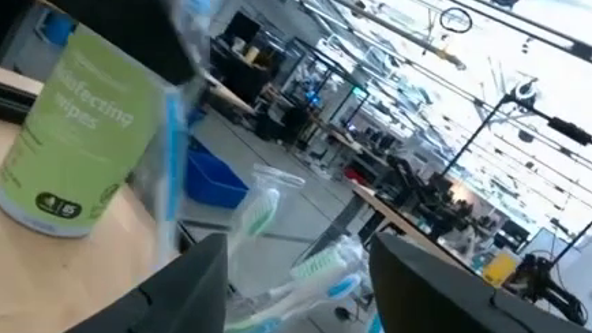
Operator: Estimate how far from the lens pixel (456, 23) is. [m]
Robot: 4.780
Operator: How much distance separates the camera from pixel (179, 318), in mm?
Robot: 62
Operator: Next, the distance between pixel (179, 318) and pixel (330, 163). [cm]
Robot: 572.1
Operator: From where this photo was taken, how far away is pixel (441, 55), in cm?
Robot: 510.9
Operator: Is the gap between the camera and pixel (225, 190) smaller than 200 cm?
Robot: No
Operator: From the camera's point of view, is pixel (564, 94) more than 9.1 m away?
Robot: No
